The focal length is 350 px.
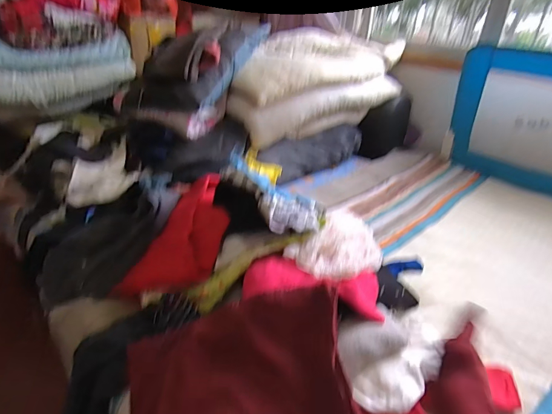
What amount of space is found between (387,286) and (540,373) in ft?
1.13

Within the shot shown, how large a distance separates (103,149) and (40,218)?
0.29 metres

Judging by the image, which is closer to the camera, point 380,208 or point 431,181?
point 380,208

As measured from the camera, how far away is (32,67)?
1.43 meters

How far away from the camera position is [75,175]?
44.21 inches

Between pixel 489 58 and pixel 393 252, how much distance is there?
2.982 ft

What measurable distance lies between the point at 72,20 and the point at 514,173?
6.323 feet

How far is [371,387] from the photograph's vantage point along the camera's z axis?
0.60m

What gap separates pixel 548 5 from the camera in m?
1.43

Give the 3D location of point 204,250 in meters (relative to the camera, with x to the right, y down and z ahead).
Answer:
(-0.159, 0.098, 0.801)

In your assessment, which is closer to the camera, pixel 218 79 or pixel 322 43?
pixel 218 79

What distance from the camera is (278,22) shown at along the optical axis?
199.6cm

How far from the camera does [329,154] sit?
1490mm

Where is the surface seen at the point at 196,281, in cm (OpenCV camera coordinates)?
(-17.2, 16.3, 78.2)

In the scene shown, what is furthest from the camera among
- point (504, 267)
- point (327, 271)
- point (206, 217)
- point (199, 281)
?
point (504, 267)

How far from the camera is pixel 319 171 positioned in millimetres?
1527

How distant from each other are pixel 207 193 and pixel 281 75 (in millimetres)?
611

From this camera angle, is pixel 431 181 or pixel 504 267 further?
pixel 431 181

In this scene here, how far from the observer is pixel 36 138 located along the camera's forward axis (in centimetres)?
120.5

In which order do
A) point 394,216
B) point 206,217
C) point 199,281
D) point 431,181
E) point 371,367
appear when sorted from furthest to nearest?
point 431,181 → point 394,216 → point 206,217 → point 199,281 → point 371,367

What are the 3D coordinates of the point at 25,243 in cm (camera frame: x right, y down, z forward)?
(-77.5, 11.4, 114.4)

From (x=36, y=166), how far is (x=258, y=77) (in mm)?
789

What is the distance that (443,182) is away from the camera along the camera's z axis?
1.43 metres
